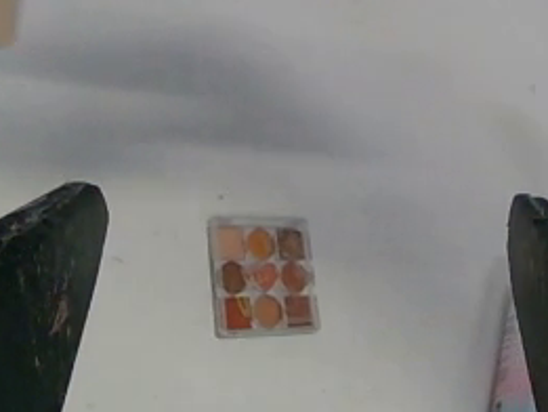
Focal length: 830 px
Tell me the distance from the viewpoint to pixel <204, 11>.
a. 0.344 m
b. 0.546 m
b
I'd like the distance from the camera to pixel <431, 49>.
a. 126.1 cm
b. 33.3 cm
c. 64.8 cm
c
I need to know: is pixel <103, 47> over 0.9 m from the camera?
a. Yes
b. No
b
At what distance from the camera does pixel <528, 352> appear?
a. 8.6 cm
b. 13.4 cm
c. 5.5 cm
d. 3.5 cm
b
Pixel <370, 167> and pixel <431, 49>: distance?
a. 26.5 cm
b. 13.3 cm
b
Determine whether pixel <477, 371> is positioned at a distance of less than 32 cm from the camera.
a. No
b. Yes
a
